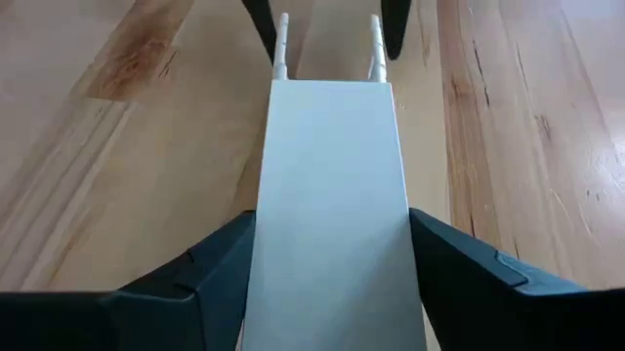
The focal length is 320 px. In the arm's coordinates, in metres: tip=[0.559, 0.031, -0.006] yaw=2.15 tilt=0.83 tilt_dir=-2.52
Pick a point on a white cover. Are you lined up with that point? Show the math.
White cover: at (332, 175)
Spot straight below the gripper: (342, 226)
Error right in the image: about -0.003 m
Error up in the image: about 0.012 m
Image right, in the arm's axes = (cos(yaw), sin(yaw)) = (cos(2.15), sin(2.15)) = (-0.547, 0.837)
Image up, in the arm's axes = (-sin(yaw), cos(yaw)) = (-0.837, -0.547)
Move = error right * image right + error up * image up = -0.003 * (-0.547, 0.837) + 0.012 * (-0.837, -0.547) = (-0.008, -0.009) m
Target = tip + move = (0.559, 0.031) + (-0.008, -0.009) = (0.551, 0.022) m
Distance to move = sqrt((-0.008)^2 + (-0.009)^2) = 0.012 m
Lined up (within 0.02 m)? 0.012 < 0.02, so yes
